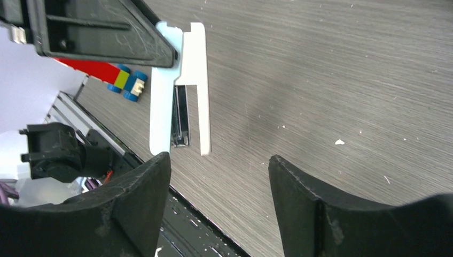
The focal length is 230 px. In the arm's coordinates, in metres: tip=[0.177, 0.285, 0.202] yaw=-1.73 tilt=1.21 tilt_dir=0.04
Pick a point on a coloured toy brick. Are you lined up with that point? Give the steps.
Coloured toy brick: pixel (114, 75)
Spot straight below the gripper: (285, 181)
Gap right in the picture ~ -0.274 m
Gap up in the picture ~ 0.193 m
Picture right, in the arm's axes = (cos(yaw), sin(yaw)) = (cos(-1.73), sin(-1.73)) = (-0.159, -0.987)
Picture up, in the arm's axes = (-sin(yaw), cos(yaw)) = (0.987, -0.159)
Move = gap right * picture right + gap up * picture up = -0.274 * (-0.159, -0.987) + 0.193 * (0.987, -0.159) = (0.234, 0.240) m
Goal = tip + move = (0.177, 0.285) + (0.234, 0.240) = (0.411, 0.525) m
Distance to move = sqrt(0.234**2 + 0.240**2) = 0.335 m
Lined up (within 0.02 m)? 0.335 >= 0.02, so no
